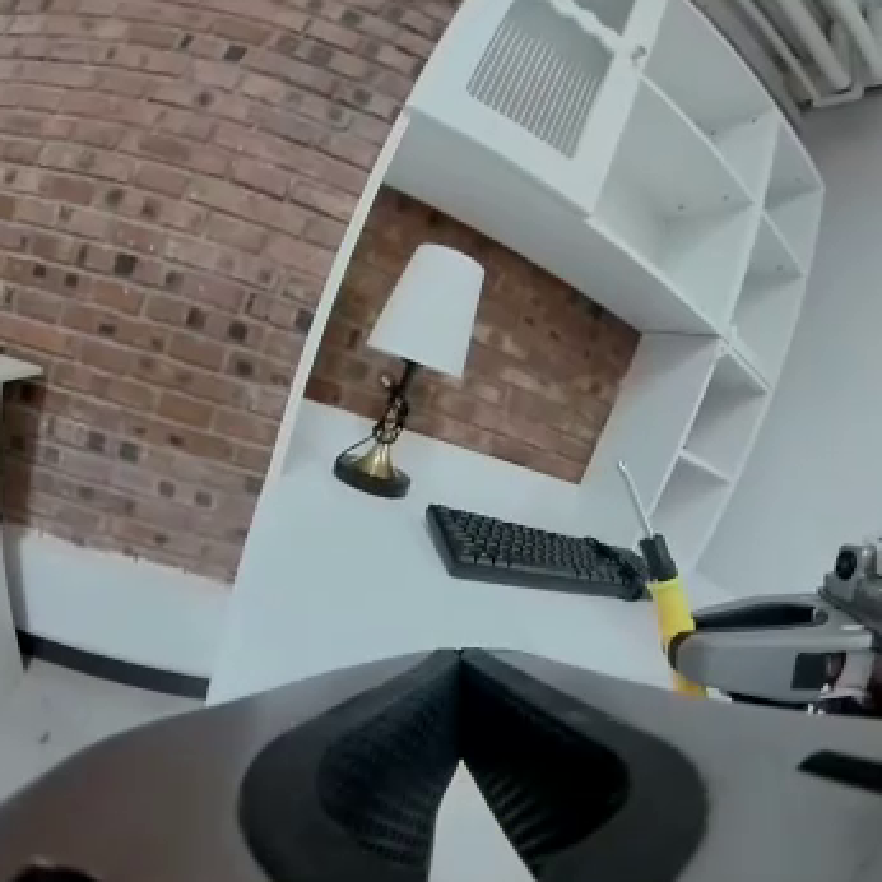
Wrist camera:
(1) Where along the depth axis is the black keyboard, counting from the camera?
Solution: 0.458 m
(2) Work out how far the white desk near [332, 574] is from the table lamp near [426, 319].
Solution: 0.367 m
